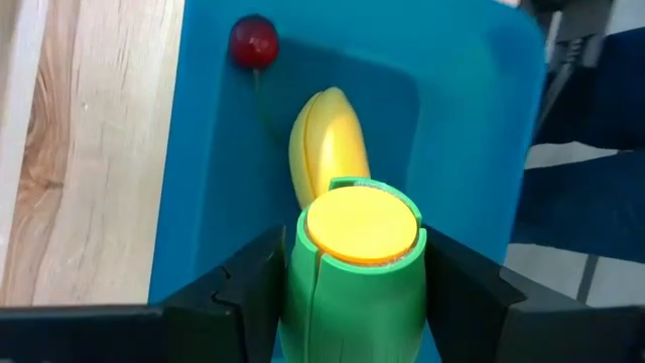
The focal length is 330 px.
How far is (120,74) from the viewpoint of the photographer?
0.461 ft

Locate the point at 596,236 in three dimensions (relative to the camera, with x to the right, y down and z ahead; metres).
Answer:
(0.387, 0.074, 0.460)

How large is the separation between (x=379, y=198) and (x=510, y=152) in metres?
0.076

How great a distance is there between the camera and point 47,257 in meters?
0.141

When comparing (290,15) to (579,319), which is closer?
(579,319)

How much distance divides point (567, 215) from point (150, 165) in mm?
571

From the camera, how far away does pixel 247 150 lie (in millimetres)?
160

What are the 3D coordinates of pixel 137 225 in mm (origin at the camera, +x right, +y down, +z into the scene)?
(-86, 19, 150)

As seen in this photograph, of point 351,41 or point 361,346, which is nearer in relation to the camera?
point 361,346

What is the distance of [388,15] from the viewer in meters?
0.130

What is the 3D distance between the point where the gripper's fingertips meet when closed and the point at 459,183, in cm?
7.1

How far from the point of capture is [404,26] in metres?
0.136

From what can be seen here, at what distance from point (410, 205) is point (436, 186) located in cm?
8.8

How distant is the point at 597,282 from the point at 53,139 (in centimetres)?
203.8

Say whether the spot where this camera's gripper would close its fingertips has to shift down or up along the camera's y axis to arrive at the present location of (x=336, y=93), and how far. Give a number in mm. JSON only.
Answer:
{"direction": "up", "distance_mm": 59}

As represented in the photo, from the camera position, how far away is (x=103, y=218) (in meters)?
0.145

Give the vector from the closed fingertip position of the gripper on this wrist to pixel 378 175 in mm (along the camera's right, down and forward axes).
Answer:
(20, -24, 73)

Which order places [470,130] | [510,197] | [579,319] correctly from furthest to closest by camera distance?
[470,130] > [510,197] > [579,319]

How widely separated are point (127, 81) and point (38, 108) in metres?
0.036

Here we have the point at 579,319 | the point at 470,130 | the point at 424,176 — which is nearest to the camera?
the point at 579,319

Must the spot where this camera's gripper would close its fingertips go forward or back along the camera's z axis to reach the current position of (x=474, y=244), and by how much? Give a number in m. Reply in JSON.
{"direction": "forward", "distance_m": 0.030}

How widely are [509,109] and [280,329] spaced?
0.120 meters

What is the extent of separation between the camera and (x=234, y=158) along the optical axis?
15.9 centimetres

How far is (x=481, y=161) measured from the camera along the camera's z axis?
0.142m

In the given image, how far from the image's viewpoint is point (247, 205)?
16.4cm

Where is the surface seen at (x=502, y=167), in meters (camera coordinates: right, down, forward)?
(0.072, -0.007, 0.132)

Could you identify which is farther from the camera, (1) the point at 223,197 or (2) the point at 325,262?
(1) the point at 223,197
